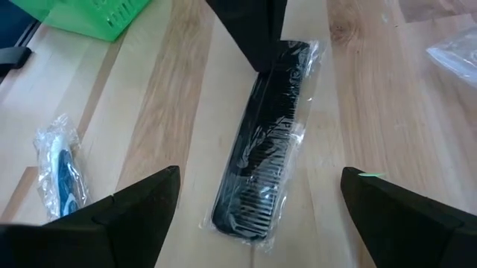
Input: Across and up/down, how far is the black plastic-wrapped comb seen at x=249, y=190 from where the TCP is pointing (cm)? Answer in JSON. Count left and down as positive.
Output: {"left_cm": 0.5, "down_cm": 1.5}
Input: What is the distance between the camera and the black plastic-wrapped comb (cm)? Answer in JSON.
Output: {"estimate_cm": 12.5}
